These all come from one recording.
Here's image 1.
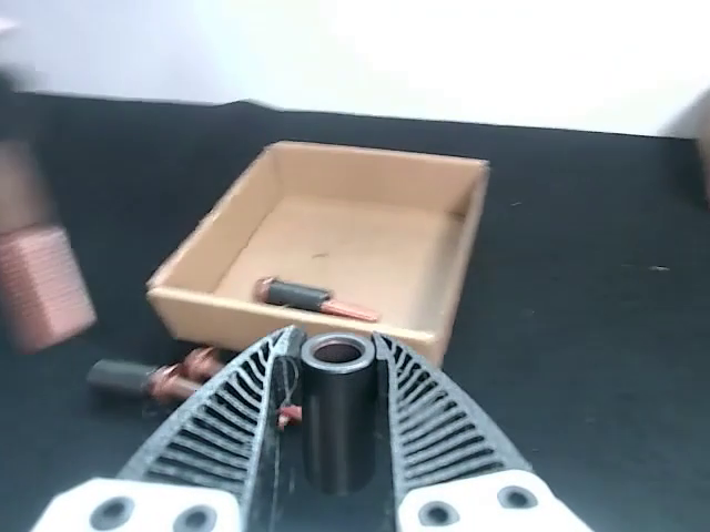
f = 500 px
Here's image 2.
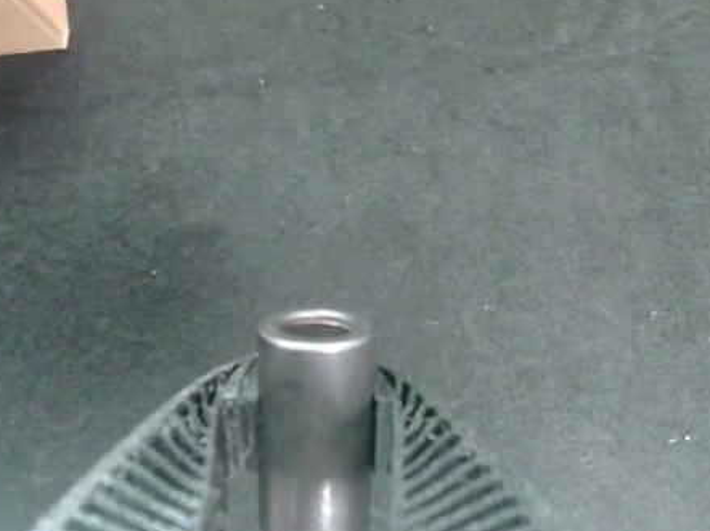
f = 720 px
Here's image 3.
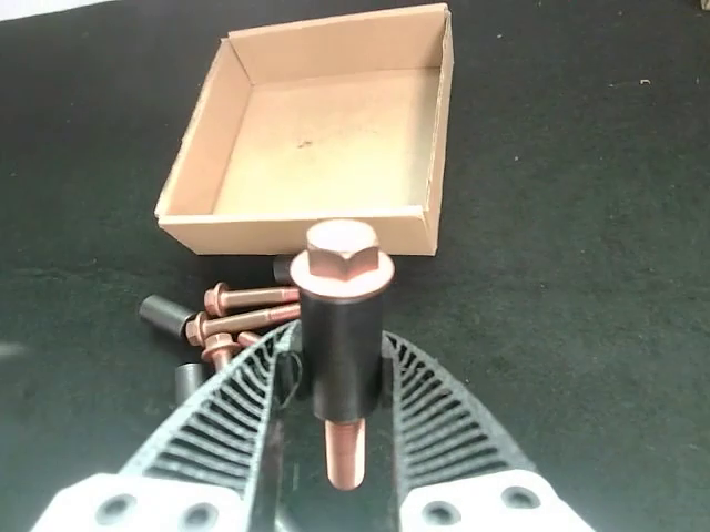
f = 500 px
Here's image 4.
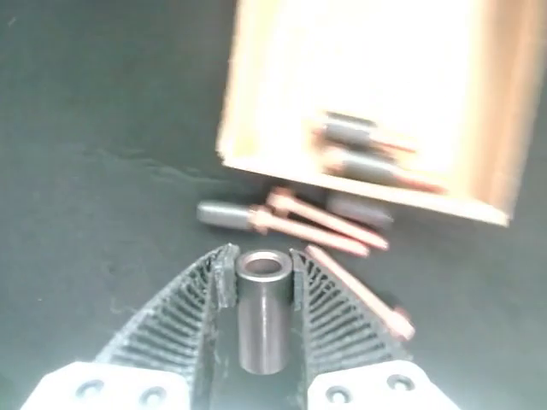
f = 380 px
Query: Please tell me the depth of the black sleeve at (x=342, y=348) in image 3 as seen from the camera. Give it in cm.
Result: 10.8
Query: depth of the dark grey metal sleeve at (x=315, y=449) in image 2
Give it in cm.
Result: 11.7
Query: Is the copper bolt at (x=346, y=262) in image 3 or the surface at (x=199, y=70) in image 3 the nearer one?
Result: copper bolt at (x=346, y=262) in image 3
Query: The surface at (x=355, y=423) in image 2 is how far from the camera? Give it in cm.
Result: 11.9
